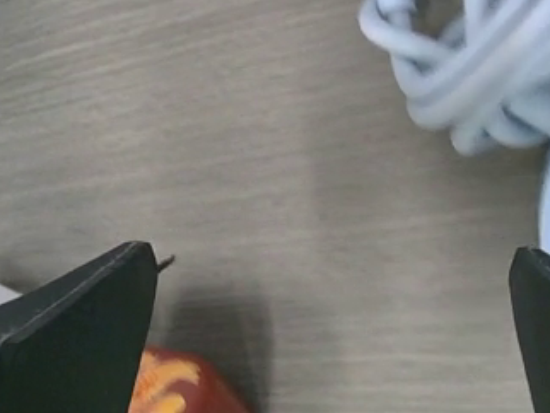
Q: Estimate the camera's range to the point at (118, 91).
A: Around 265 millimetres.
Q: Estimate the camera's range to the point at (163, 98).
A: Around 256 millimetres.
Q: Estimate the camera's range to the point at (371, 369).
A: Around 236 millimetres.
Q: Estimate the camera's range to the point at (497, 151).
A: Around 204 millimetres.
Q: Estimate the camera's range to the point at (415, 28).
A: Around 208 millimetres.
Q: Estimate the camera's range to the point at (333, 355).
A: Around 242 millimetres.
